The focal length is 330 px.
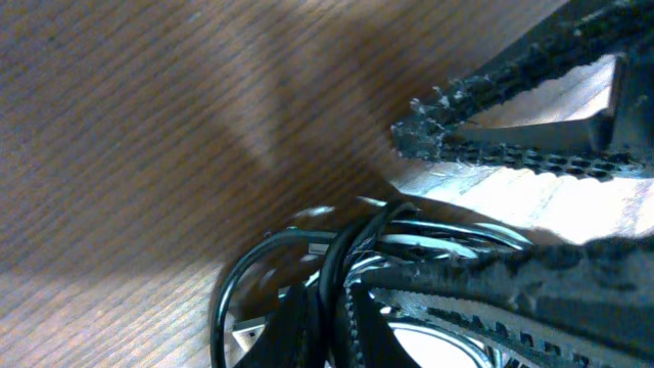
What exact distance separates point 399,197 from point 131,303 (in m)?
0.10

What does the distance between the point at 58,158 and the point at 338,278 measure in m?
0.09

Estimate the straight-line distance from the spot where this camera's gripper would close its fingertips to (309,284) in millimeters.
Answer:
27

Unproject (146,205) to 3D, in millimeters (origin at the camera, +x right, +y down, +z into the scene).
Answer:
(-59, 7, 107)

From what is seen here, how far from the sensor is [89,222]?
0.10 meters

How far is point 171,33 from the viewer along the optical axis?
0.10m

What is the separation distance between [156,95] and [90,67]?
1.9 cm

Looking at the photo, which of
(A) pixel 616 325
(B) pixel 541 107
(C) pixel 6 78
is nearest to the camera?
(A) pixel 616 325

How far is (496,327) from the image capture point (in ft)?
0.21

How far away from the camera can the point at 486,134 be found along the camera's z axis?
0.11 m

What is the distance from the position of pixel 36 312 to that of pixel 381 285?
0.372ft

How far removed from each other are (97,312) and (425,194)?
123 millimetres

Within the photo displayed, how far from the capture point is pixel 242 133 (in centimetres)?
10.8

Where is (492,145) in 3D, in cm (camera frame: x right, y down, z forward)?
(5.2, -1.2, 10.5)

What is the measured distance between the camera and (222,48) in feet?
0.33

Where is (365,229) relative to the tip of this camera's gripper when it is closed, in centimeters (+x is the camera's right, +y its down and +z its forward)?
(1.3, -1.9, 1.6)

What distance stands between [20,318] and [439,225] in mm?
145

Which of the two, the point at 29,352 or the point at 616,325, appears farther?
the point at 29,352

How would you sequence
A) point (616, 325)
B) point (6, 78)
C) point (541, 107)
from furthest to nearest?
point (541, 107) > point (6, 78) > point (616, 325)

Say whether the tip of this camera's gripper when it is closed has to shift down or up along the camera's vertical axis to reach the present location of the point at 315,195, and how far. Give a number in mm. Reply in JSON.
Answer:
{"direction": "up", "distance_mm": 30}

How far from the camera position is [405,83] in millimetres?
115

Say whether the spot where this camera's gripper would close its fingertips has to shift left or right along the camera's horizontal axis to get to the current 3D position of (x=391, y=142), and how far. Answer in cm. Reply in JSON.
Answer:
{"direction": "right", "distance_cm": 2.3}

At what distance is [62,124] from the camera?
0.10 meters

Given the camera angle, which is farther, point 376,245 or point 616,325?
point 376,245

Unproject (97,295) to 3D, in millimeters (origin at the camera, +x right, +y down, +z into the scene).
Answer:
(-78, 37, 110)

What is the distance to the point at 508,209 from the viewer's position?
134 millimetres
